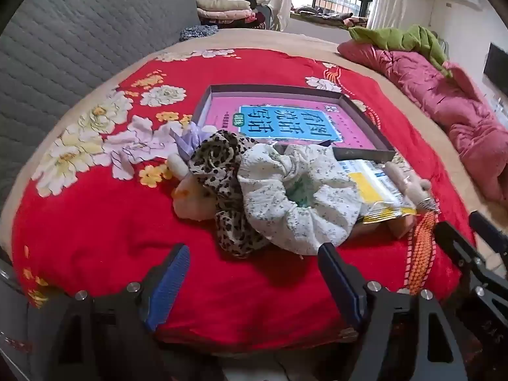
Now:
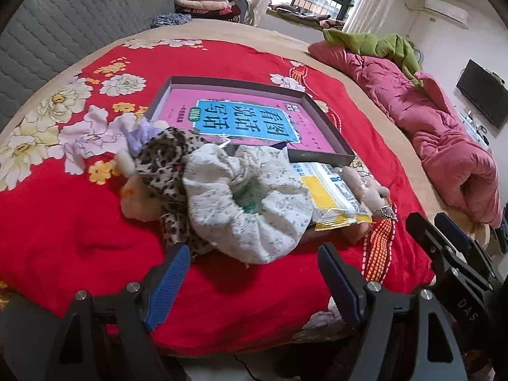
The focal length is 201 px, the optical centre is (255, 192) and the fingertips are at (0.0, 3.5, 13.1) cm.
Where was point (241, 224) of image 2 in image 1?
[296, 217]
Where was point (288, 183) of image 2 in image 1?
[337, 177]
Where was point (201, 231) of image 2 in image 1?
[257, 225]
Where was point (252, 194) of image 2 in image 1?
[303, 190]
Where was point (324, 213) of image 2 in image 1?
[371, 206]
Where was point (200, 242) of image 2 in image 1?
[255, 238]
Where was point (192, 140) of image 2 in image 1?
[243, 141]
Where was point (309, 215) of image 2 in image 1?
[358, 207]
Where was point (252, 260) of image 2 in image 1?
[306, 252]
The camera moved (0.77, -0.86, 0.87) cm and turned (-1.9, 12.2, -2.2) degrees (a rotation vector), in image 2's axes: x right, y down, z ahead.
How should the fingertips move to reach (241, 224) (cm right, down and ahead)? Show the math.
Match in image 1: (296, 217)
Lens distortion: small
With the camera's turn undone = (296, 217) rotated by (1.9, -12.2, 2.2) degrees = (252, 211)
Shift in y = 211 - 224 = -13 px
Pixels from centre = 211 - 192 = 19 px
Depth = (focal length * move down - pixels from centre * move ahead) / shift = (201 * (-0.86) - 19 * 0.87) / (-13) = (-172.86 - 16.53) / (-13) = -189.39 / (-13) = 14.6 cm
Right of the camera = (x - centre x) * depth / focal length = (241 - 255) * 14.6 / 201 = -1.0 cm
Down from the camera = (y - centre y) * depth / focal length = (224 - 192) * 14.6 / 201 = 2.3 cm
Offset = (right, down, depth) - fingertips = (-1.0, 2.3, 14.6) - (0.0, 3.5, 13.1) = (-1.0, -1.2, 1.5) cm
Would the fingertips close on that exact spot? no
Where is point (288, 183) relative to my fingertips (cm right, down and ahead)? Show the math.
Match in image 1: (337, 177)
Lens distortion: small
With the camera's turn undone = (337, 177) rotated by (1.9, -12.2, 2.2) degrees = (291, 174)
Shift in y = 174 - 183 = -9 px, too small to triangulate
Depth by eye: about 16.3 cm
Right of the camera = (x - centre x) * depth / focal length = (288 - 255) * 16.3 / 201 = 2.7 cm
Down from the camera = (y - centre y) * depth / focal length = (183 - 192) * 16.3 / 201 = -0.7 cm
Offset = (right, down, depth) - fingertips = (2.7, -0.7, 16.3) - (0.0, 3.5, 13.1) = (2.7, -4.2, 3.2) cm
Would the fingertips close on that exact spot? no
